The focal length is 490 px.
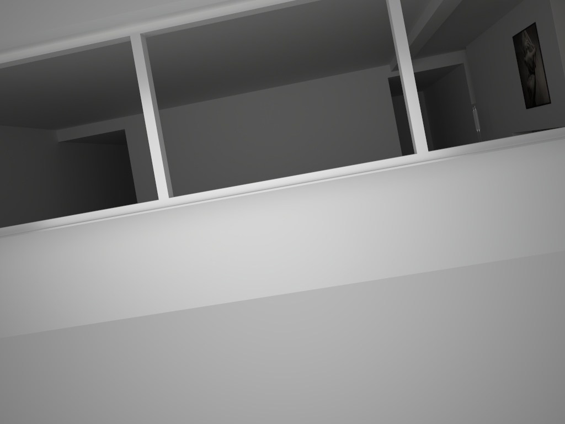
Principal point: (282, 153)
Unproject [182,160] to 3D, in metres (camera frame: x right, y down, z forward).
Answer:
(-1.96, 0.14, 9.50)

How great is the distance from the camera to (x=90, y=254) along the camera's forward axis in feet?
13.3

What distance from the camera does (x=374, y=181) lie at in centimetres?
384

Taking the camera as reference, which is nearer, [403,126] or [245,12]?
[245,12]

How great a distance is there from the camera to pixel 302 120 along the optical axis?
9267mm

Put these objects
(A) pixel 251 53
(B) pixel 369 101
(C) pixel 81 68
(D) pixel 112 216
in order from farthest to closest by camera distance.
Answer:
(B) pixel 369 101 > (A) pixel 251 53 > (C) pixel 81 68 > (D) pixel 112 216

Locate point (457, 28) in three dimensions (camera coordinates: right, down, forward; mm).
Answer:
(2543, -1809, 7051)

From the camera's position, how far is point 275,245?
391 cm

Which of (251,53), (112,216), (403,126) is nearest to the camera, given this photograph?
(112,216)

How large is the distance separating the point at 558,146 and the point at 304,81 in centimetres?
596

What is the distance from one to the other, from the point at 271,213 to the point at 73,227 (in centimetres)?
169

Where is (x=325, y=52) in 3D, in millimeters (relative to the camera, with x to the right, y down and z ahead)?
(624, -1461, 6998)

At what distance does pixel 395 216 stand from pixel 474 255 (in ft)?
2.19

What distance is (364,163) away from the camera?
11.6 ft

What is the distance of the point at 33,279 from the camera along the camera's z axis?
13.5ft

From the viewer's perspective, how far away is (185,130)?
9496 millimetres

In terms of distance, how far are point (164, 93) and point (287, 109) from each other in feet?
8.08

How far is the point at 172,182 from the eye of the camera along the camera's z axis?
952 cm

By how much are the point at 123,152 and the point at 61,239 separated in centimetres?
895

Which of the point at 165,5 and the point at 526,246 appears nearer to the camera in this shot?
the point at 526,246

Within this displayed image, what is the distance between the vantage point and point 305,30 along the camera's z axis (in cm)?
561

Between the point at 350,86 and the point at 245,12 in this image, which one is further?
the point at 350,86

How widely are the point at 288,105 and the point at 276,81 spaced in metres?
0.69
